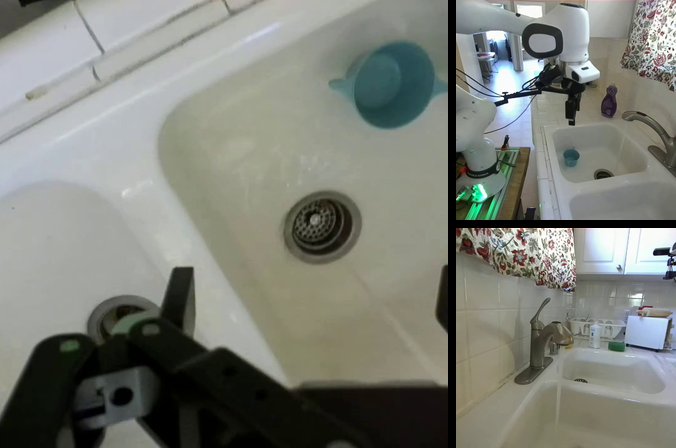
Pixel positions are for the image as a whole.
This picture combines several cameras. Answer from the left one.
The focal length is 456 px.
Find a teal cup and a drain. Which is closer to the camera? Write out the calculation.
Teal cup: at (389, 86), depth ≈ 54.1 cm
Drain: at (322, 227), depth ≈ 63.0 cm
Compare the depths: 54.1 < 63.0
Closer to the camera: teal cup
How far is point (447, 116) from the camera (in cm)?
57.0
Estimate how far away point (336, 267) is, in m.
0.657
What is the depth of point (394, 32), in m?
0.516
